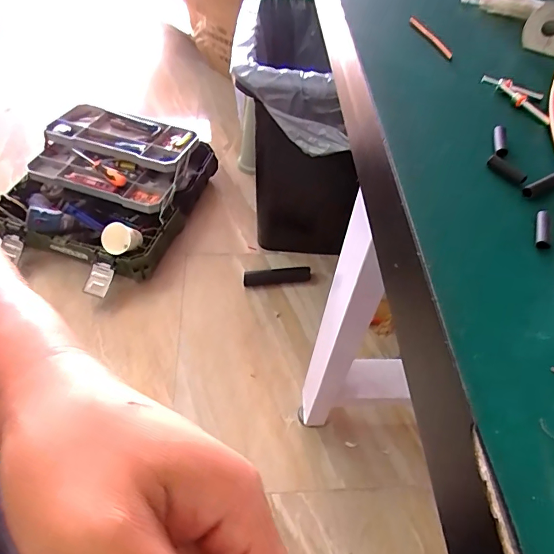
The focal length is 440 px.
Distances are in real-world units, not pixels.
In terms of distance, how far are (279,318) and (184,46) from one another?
3.802ft

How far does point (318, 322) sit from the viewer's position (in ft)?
3.505

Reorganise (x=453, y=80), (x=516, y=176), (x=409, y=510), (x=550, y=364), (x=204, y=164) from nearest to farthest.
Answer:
1. (x=550, y=364)
2. (x=516, y=176)
3. (x=453, y=80)
4. (x=409, y=510)
5. (x=204, y=164)

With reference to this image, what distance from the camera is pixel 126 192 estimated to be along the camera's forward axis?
1.115m

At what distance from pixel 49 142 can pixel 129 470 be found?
122.1 cm

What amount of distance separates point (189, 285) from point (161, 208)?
8.25 inches

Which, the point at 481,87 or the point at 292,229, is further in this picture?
the point at 292,229

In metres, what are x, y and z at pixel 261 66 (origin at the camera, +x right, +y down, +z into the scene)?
(-0.027, -0.365, 0.759)

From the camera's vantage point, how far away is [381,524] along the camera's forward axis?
84.3 centimetres

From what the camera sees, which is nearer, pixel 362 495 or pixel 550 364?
pixel 550 364

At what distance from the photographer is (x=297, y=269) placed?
1.156 metres

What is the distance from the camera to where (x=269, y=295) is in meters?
1.111

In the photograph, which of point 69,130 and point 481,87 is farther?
point 69,130

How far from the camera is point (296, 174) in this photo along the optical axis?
900mm

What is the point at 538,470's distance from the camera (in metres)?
0.112

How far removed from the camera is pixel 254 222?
1229 mm

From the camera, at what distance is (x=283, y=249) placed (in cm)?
122.1

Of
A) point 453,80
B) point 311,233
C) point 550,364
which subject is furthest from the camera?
point 311,233

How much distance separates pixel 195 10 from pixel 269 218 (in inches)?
33.08

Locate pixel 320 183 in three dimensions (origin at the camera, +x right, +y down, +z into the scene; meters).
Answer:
(0.089, -0.189, 0.881)

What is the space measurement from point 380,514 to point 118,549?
86.9 cm

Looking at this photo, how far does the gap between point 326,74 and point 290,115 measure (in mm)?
90

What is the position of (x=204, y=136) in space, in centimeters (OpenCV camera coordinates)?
(-25.0, -48.8, 151.7)
